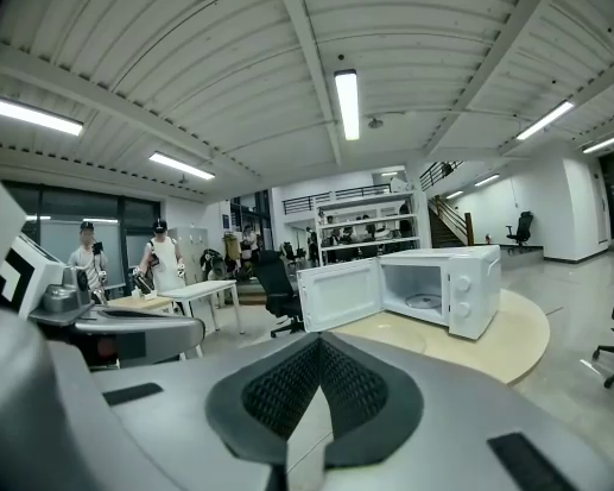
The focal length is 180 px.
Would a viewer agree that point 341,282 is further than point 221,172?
No

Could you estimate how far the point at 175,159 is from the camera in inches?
84.56

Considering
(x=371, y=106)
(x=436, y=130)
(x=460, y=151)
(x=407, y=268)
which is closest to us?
(x=407, y=268)

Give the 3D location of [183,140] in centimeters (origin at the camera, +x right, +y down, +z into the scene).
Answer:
(-176.5, -145.6, 207.3)

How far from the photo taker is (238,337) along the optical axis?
2272mm

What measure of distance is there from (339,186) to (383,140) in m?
1.972

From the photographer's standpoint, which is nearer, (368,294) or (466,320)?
(466,320)

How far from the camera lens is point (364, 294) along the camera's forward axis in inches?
29.26

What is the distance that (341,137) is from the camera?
9.233 ft

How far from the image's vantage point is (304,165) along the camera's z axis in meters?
3.884

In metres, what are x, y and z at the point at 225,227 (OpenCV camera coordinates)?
(-2.324, -0.498, 4.889)

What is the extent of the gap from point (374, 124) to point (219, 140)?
2.329 m

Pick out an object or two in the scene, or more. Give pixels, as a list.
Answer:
- ribbed white ceiling (183, 37)

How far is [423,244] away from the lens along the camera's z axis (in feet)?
10.567

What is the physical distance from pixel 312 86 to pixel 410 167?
8.965 ft

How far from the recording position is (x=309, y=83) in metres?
1.626

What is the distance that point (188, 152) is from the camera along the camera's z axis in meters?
2.535

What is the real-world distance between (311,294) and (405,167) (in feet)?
12.809
